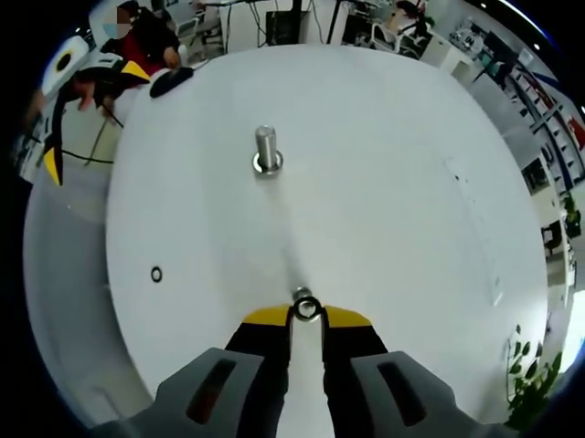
Input: Work out how far the point at column 227, row 203 is from the camera's viewpoint. Report lengths in metres.
Output: about 0.209m
Input: Looking from the camera, how much further away is the point at column 457, row 278 than the point at column 387, row 343? Report lengths in metres.
Output: about 0.030m
Input: i need the depth for the point at column 183, row 250
Report lengths in metres.
Output: about 0.189m
